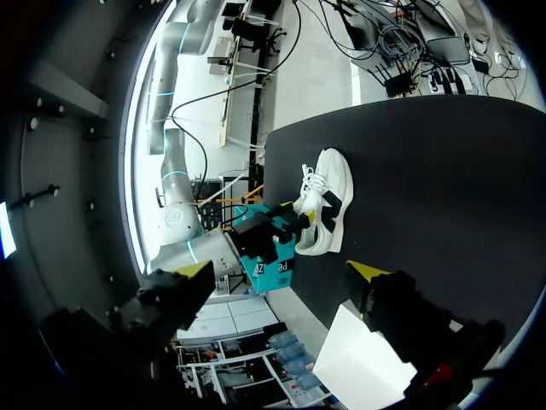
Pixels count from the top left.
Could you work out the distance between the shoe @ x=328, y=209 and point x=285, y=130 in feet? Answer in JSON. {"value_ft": 1.5}
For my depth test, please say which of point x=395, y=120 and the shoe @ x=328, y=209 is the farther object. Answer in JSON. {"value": "shoe @ x=328, y=209"}
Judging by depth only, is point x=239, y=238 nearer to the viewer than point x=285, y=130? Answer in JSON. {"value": true}
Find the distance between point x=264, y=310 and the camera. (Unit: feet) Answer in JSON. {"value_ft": 9.7}
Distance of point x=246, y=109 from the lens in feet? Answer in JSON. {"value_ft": 11.0}
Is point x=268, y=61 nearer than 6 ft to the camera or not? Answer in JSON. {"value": false}
